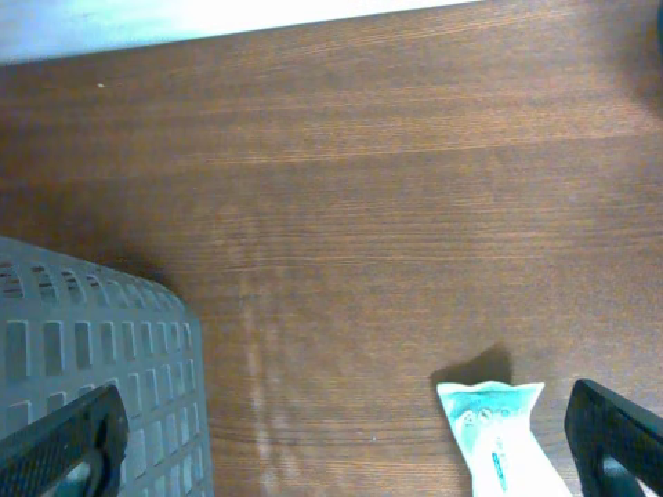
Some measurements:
what is the distance from camera to the surface at (x=522, y=24) minus the distance to the surface at (x=66, y=340)
171 mm, approximately.
Find the distance between the surface at (x=383, y=432) and the camera.
398 mm from the camera.
How far into the scene is the surface at (x=365, y=55), counting from the camera?
451 mm.
From where this photo was taken, how far away is the surface at (x=561, y=60)?
Looks like 409 mm.
I want to know how far the surface at (x=629, y=256) is from the camera.
374 mm from the camera.
Judge whether the surface at (x=579, y=349) lies more than 190 mm away from the camera. (yes/no)
Yes.
